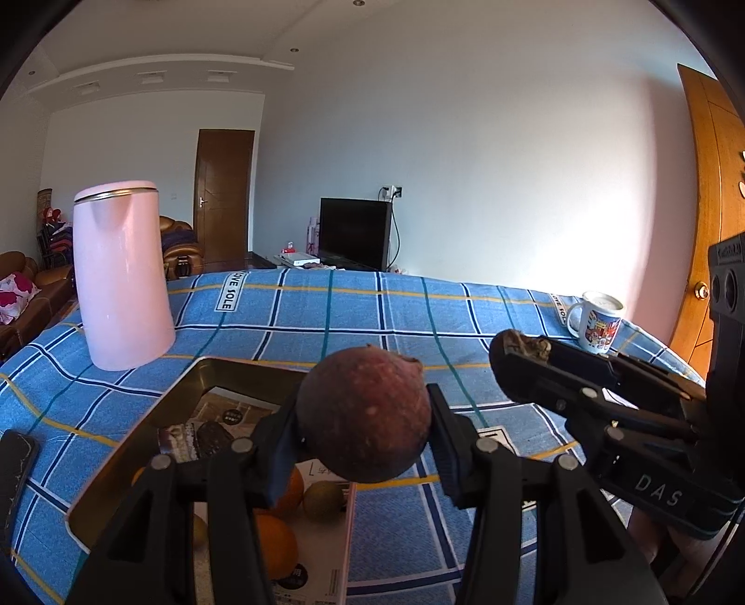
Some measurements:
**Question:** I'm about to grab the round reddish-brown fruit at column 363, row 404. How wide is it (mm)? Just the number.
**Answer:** 44

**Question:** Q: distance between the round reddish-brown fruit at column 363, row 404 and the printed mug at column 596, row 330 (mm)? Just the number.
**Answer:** 523

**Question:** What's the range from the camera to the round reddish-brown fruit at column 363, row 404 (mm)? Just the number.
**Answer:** 80

